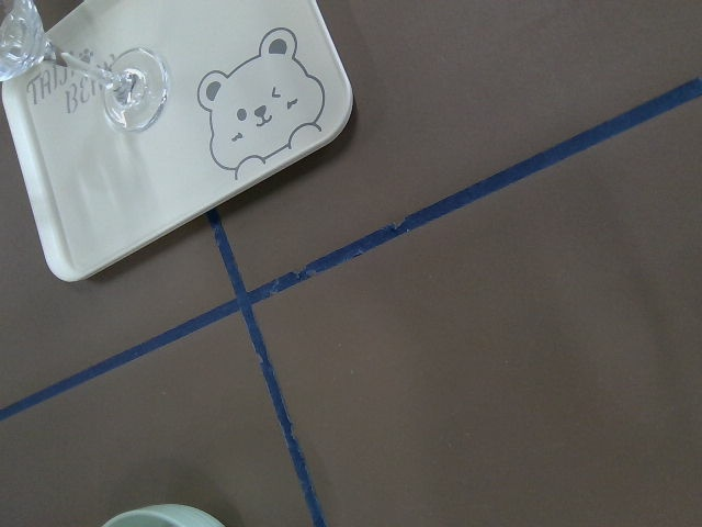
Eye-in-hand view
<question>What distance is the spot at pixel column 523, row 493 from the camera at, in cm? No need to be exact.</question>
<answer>The camera is 31 cm from the spot at pixel column 523, row 493.</answer>
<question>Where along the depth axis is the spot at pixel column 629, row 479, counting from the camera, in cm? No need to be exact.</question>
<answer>The depth is 29 cm.</answer>
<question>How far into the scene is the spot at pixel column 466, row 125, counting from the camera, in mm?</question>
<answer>Roughly 330 mm from the viewpoint.</answer>
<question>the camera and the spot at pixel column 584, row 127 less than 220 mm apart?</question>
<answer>no</answer>
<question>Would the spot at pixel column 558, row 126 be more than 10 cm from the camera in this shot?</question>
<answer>yes</answer>
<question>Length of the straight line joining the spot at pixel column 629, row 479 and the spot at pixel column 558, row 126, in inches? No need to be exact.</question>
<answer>Best guess: 8 in.</answer>
